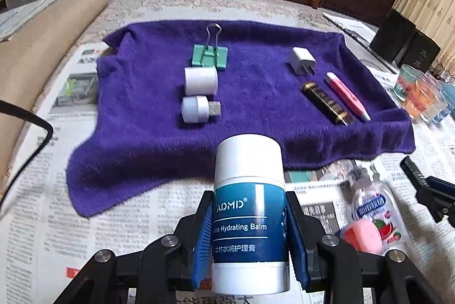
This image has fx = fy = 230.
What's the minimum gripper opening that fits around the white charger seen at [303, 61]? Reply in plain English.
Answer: The white charger seen at [303, 61] measures 0.036 m across.
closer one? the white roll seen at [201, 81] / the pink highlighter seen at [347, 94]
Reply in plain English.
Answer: Comparing the white roll seen at [201, 81] with the pink highlighter seen at [347, 94], the nearer to the camera is the white roll.
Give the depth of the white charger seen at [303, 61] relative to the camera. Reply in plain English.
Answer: Seen from the camera, the white charger seen at [303, 61] lies at a depth of 0.277 m.
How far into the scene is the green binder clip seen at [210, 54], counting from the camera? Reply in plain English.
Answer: The depth of the green binder clip seen at [210, 54] is 0.254 m.
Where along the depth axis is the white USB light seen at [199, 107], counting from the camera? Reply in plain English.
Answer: Seen from the camera, the white USB light seen at [199, 107] lies at a depth of 0.191 m.
